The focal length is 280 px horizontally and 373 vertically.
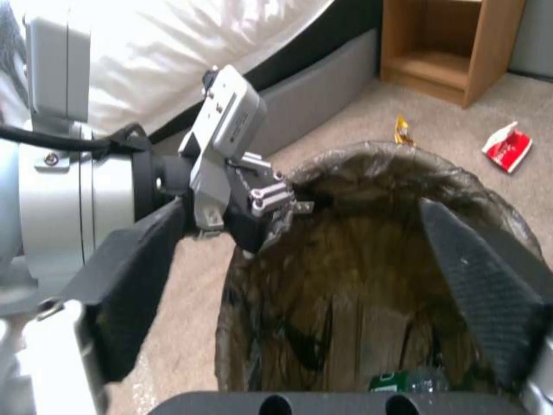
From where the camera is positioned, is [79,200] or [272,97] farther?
[272,97]

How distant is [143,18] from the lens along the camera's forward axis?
669 millimetres

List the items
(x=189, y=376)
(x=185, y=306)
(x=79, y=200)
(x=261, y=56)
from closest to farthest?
(x=79, y=200), (x=189, y=376), (x=185, y=306), (x=261, y=56)

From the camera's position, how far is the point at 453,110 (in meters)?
1.04

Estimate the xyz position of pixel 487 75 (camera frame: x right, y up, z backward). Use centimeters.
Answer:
(79.6, 37.4, -104.9)

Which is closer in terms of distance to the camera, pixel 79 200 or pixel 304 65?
pixel 79 200

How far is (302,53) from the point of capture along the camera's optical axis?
1022 mm

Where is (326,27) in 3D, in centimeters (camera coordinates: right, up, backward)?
(18.7, 50.2, -103.8)

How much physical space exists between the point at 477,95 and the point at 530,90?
179mm

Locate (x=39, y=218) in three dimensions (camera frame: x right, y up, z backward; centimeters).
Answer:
(-14.8, -0.5, -17.4)

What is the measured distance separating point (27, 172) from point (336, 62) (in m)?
1.07

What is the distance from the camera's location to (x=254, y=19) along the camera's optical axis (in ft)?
2.68

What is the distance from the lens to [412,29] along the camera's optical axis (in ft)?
4.16

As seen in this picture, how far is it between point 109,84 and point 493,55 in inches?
49.92

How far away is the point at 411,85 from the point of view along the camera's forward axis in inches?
46.97

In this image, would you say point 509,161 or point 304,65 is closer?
point 509,161

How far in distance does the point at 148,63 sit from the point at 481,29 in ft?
3.36

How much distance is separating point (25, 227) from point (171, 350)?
56.2 centimetres

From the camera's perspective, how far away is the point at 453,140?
94.0 cm

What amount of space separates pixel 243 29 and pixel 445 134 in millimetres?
729

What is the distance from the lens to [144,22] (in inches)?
26.49

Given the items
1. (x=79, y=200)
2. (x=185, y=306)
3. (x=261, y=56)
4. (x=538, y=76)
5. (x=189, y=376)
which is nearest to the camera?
(x=79, y=200)

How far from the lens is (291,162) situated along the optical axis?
103.4 cm
